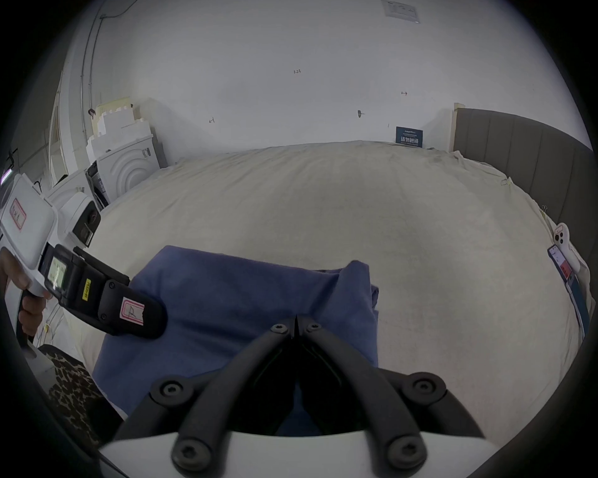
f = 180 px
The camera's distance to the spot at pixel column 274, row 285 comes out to 13.9cm.
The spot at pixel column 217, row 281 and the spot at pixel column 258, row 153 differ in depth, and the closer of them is the spot at pixel column 217, row 281.
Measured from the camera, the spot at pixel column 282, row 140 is 100.7cm away.
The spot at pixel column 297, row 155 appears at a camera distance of 60.1cm.
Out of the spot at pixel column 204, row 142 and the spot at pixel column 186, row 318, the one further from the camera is the spot at pixel column 204, row 142.
